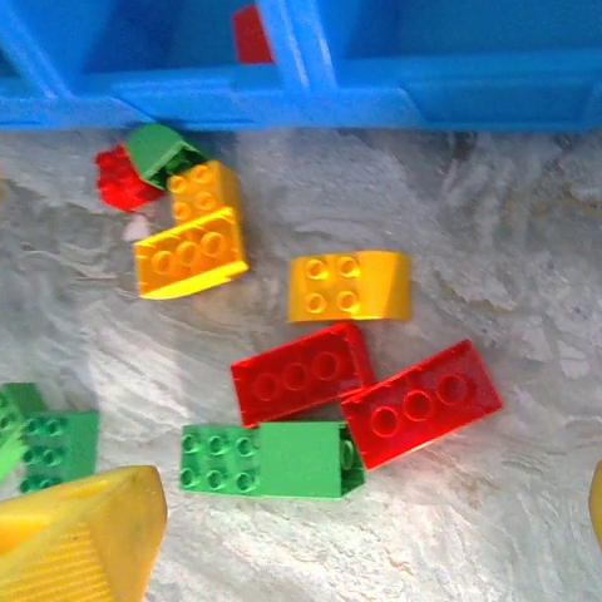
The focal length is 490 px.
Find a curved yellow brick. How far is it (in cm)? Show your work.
Pixel: (349, 286)
Endpoints: (288, 286), (410, 285)
Span in pixels = √((410 - 288)² + (286 - 285)²) = 122 px
Actual span ≈ 6.0 cm
Depth = focal length · actual span / span in pixels = 490 · 6.0 / 122 = 24.1 cm
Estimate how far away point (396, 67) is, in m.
0.196
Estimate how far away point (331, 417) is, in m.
0.237
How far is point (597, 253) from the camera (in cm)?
21.3
